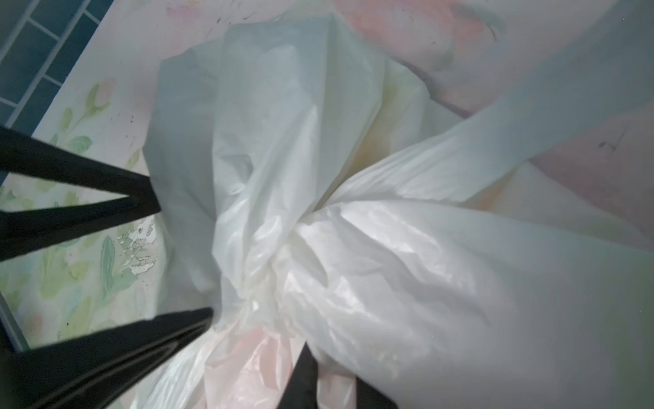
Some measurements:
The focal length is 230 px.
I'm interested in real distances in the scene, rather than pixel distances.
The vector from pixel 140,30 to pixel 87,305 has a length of 36 centimeters.
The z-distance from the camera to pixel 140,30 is 34 centimeters.
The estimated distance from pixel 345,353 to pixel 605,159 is 22 centimeters.
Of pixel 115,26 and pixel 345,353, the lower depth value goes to pixel 345,353.
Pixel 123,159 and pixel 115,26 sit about 23 centimeters from each other.
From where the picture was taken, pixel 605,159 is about 16 centimeters away.
